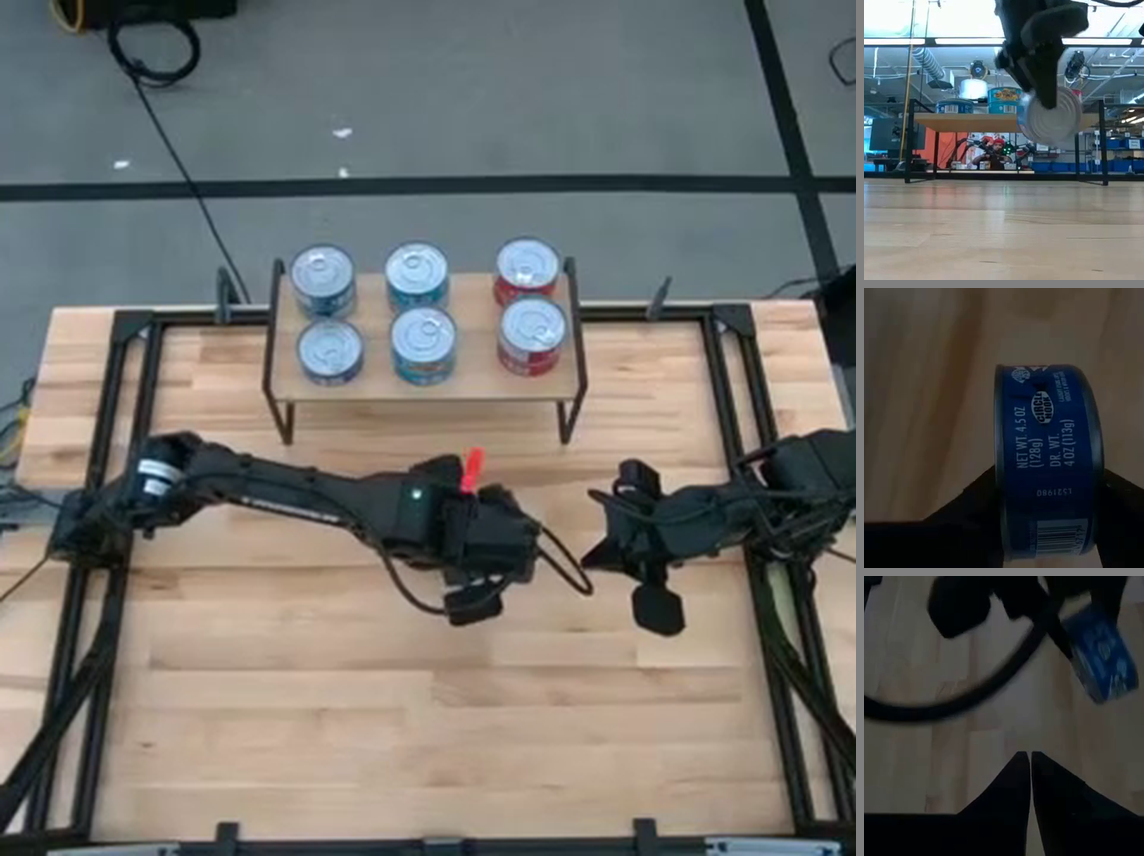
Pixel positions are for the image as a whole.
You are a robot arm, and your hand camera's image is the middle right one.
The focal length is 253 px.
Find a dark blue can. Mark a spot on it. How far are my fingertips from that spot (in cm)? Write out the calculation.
Where the fingertips would meet: pixel (1050, 474), depth ~ 11.0 cm
Dark blue can: pixel (1047, 456), depth ~ 7.7 cm
Forward = object depth - fingertip depth = 7.7 - 11.0 = -3.3 cm
Right of the fingertips ~ -0.4 cm
Down from the fingertips ~ -1.1 cm
Total distance = sqrt(forward**2 + right**2 + down**2) = sqrt((-3.3)**2 + (-0.4)**2 + (-1.1)**2) = 3.5 cm
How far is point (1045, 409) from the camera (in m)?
0.082
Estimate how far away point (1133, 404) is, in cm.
20.6
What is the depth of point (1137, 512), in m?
0.064
